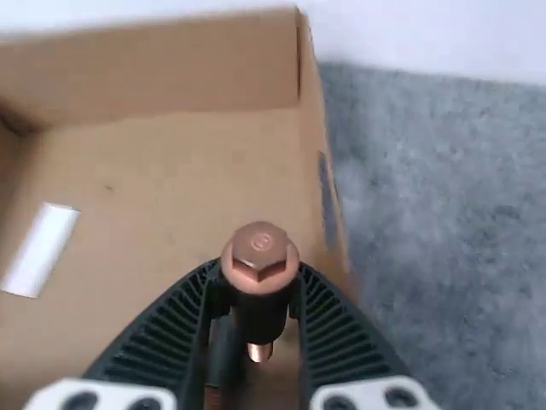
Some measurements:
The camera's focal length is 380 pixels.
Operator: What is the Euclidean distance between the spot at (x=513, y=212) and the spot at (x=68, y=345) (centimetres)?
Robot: Approximately 23.9 cm.
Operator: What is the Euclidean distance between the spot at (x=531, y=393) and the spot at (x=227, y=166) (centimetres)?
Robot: Approximately 19.0 cm.
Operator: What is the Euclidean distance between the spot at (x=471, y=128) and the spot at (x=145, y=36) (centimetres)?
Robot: Approximately 19.8 cm.
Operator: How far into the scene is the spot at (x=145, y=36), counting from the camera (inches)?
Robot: Approximately 7.9 in.
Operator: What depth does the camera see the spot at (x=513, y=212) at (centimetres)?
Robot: Approximately 21.1 cm.
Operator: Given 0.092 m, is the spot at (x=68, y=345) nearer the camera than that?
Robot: No.
